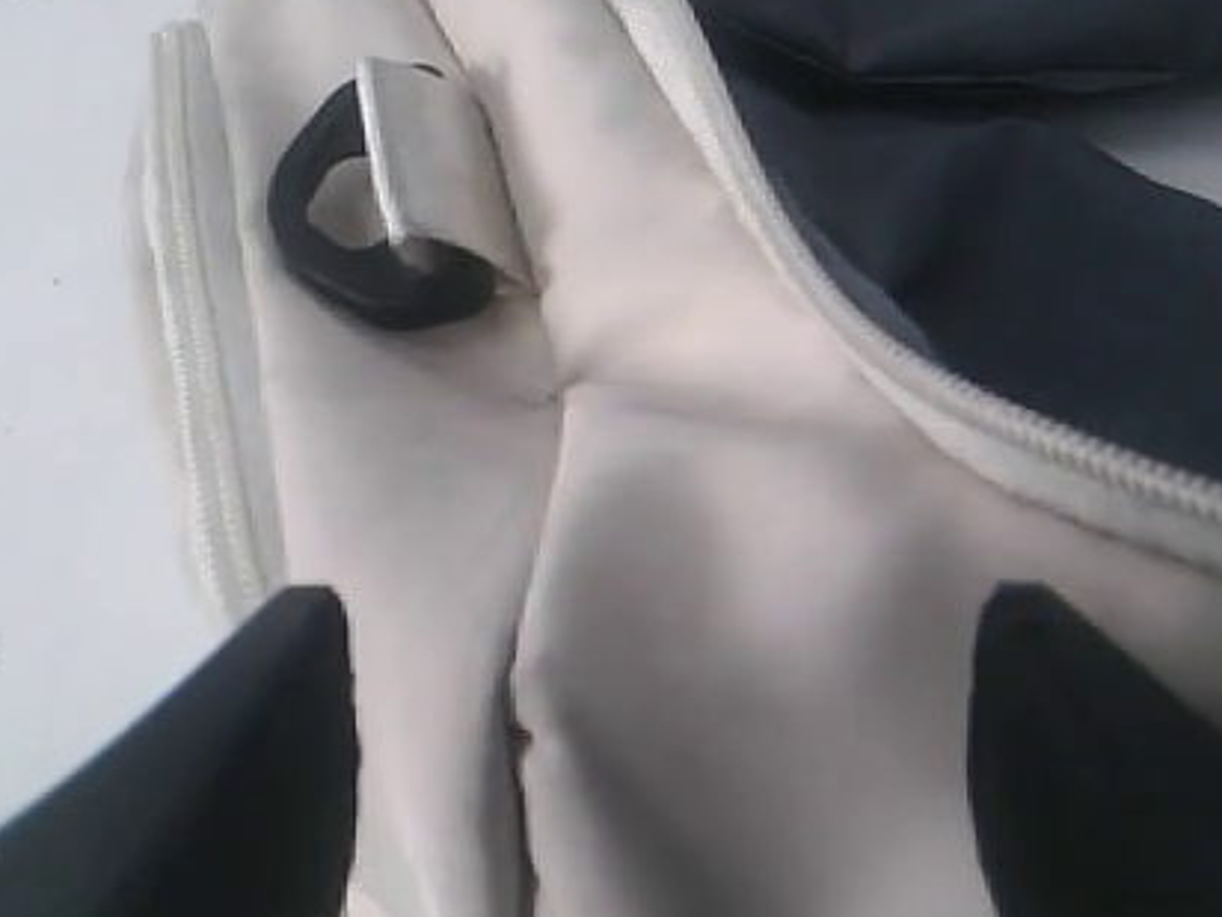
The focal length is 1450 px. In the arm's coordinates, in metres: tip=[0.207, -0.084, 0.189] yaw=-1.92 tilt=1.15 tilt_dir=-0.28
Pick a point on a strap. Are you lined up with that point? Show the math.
Strap: at (384, 235)
Going straight down, the gripper lands at: (691, 792)
Offset right in the image: about -0.040 m
Offset up in the image: about 0.082 m
Image right, in the arm's axes = (cos(yaw), sin(yaw)) = (cos(-1.92), sin(-1.92)) = (-0.342, -0.940)
Image up, in the arm's axes = (-sin(yaw), cos(yaw)) = (0.940, -0.342)
Move = offset right * image right + offset up * image up = -0.040 * (-0.342, -0.940) + 0.082 * (0.940, -0.342) = (0.091, 0.010) m
Goal = tip + move = (0.207, -0.084) + (0.091, 0.010) = (0.298, -0.074) m
Length of the move = sqrt(0.091^2 + 0.010^2) = 0.092 m
Lined up (within 0.02 m)? 0.092 >= 0.02, so no
